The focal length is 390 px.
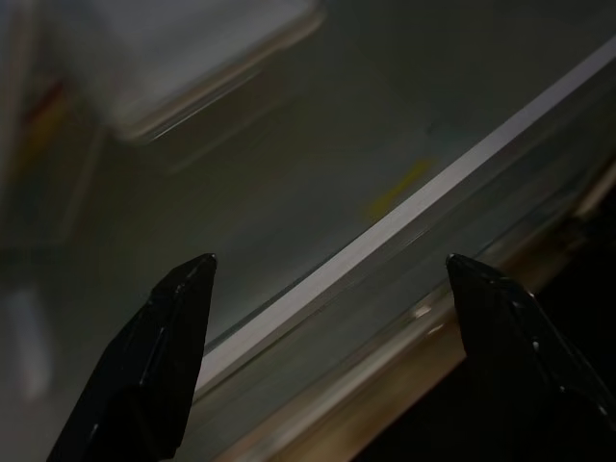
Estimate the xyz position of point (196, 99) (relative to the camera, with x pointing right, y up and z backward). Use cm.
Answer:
(-7.1, 8.1, -24.1)

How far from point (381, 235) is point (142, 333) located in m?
0.155

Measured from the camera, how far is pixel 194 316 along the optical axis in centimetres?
8.6

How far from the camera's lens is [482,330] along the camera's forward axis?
87 millimetres

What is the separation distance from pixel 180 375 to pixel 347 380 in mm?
363

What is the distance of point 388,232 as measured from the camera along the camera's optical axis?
210 mm

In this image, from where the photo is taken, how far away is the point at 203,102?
246mm

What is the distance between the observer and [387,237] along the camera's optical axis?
0.210m

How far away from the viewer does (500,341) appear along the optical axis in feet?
0.259

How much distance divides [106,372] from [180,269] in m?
0.031

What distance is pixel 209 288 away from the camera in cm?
9.9

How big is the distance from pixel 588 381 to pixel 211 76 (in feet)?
0.776

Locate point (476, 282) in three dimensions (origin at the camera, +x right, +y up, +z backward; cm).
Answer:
(3.9, -1.2, -9.2)

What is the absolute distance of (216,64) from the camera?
239 mm

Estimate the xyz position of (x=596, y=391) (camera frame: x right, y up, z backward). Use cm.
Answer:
(4.6, -2.6, -6.3)

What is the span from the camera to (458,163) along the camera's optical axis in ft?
0.693
